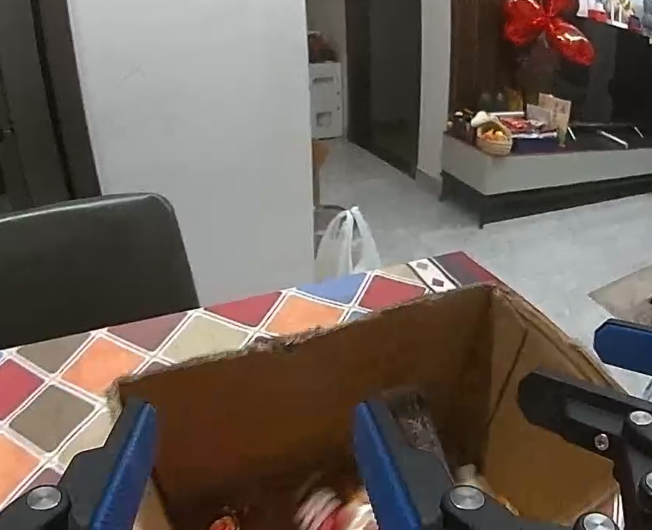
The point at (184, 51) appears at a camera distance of 102.9 centimeters.
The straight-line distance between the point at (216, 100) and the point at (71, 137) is 38.0 centimeters.
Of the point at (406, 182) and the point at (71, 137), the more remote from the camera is the point at (406, 182).
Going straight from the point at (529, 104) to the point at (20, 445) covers 266.0 centimeters.
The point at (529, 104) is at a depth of 232.2 centimeters.
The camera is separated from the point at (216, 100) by 112.6 centimeters.
